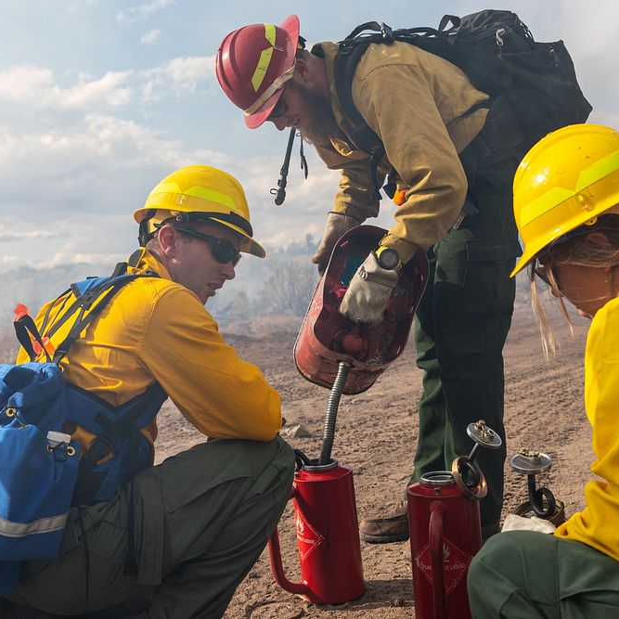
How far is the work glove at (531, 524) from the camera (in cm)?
208.2
